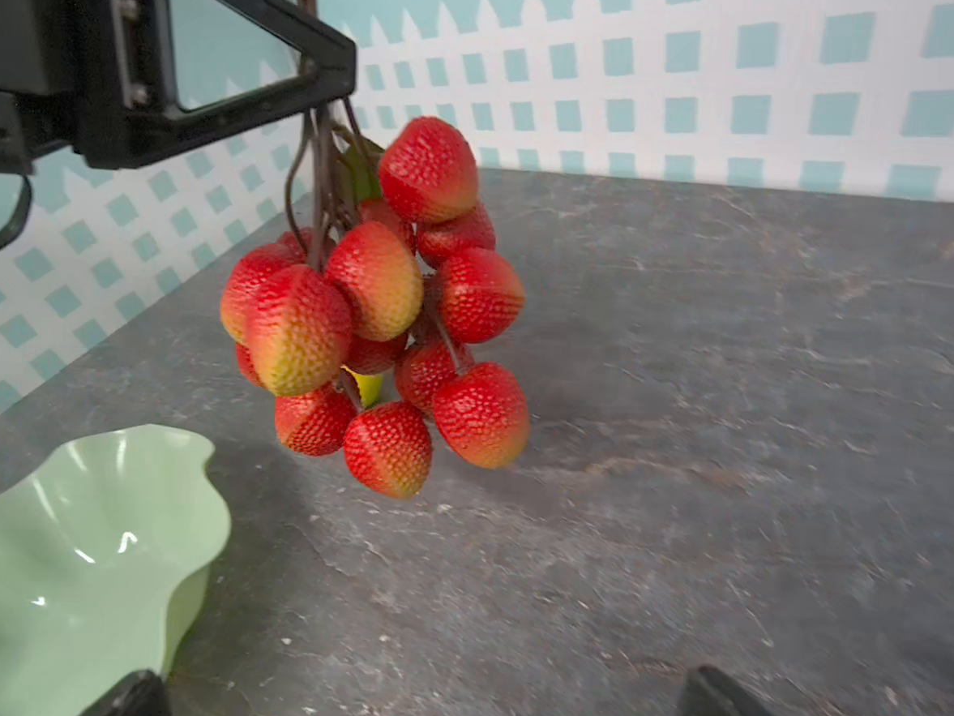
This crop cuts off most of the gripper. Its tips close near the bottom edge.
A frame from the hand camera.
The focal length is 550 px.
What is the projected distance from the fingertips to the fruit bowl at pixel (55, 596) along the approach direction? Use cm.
About 21.2 cm.
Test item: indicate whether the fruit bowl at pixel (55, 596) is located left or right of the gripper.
Left.
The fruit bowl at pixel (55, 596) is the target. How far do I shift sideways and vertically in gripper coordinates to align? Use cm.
Left by 24.4 cm, down by 19.1 cm.
